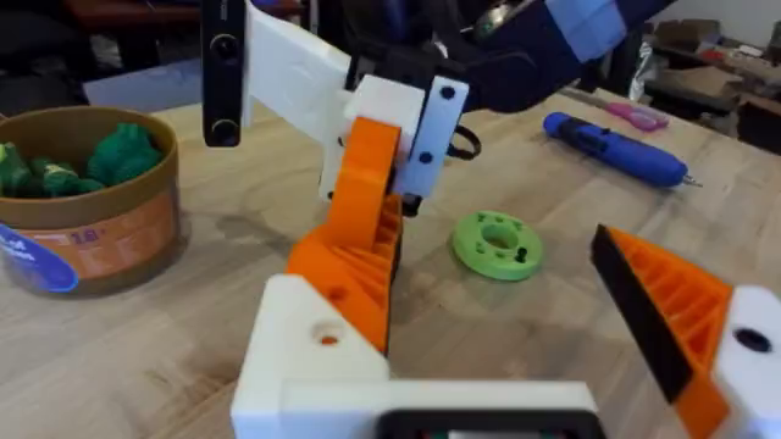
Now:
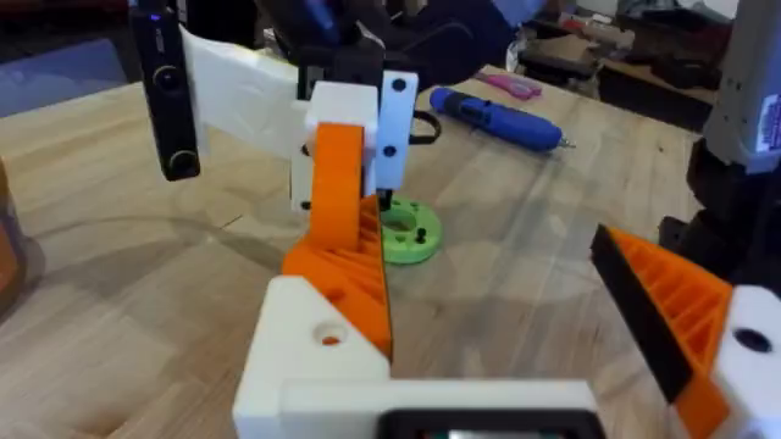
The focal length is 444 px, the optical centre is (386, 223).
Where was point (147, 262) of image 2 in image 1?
[270, 244]
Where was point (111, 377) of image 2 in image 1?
[234, 336]
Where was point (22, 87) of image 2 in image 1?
[178, 85]
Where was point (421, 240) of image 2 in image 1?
[521, 260]
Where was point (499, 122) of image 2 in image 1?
[616, 152]
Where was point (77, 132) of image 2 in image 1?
hidden
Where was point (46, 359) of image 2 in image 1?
[187, 311]
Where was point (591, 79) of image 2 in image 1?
[729, 116]
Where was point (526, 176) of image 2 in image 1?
[641, 210]
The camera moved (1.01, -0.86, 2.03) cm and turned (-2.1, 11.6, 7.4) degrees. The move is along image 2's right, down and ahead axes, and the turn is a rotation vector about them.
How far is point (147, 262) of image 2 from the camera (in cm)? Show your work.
In image 1: (270, 244)
Lens distortion: small
Corrected for the turn = (270, 244) rotated by (2.1, -11.6, -7.4) degrees = (171, 251)
Parallax in x = 171 − 147 = 24 px
Pixels from centre = 171 − 386 = -215 px
Depth = (focal length × move right − pixels from centre × move ahead) / parallax = (444 × 1.01 − (-215) × 2.03) / 24 = (448.44 − (-436.45)) / 24 = 884.89 / 24 = 36.9 cm
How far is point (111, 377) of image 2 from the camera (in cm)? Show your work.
In image 1: (234, 336)
Lens distortion: small
Corrected for the turn = (234, 336) rotated by (2.1, -11.6, -7.4) degrees = (144, 355)
Parallax in x = 144 − 111 = 33 px
Pixels from centre = 144 − 386 = -242 px
Depth = (focal length × move right − pixels from centre × move ahead) / parallax = (444 × 1.01 − (-242) × 2.03) / 33 = (448.44 − (-491.26)) / 33 = 939.7 / 33 = 28.5 cm
